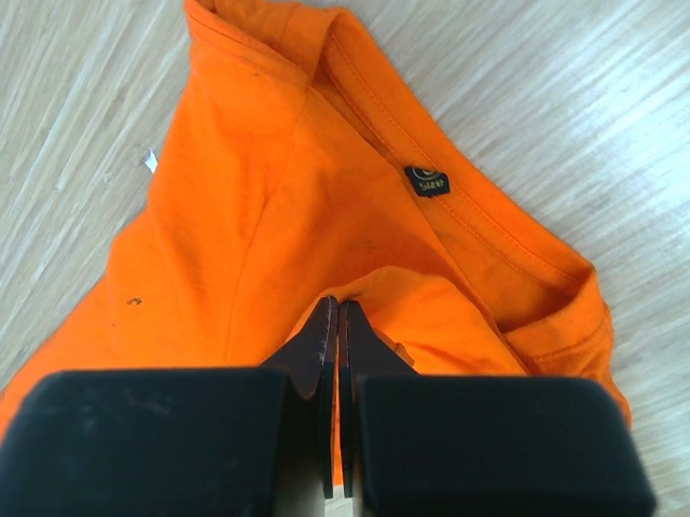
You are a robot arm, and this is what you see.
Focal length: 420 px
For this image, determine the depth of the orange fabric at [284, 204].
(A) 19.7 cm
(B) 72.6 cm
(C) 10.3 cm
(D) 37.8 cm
A
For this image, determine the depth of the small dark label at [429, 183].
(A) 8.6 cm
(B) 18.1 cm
B
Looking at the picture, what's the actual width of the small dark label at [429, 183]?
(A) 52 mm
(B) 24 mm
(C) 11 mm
C
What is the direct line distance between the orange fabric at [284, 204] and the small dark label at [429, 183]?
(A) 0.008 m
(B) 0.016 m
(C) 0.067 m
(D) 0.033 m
C
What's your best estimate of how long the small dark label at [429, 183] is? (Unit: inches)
0.7 in
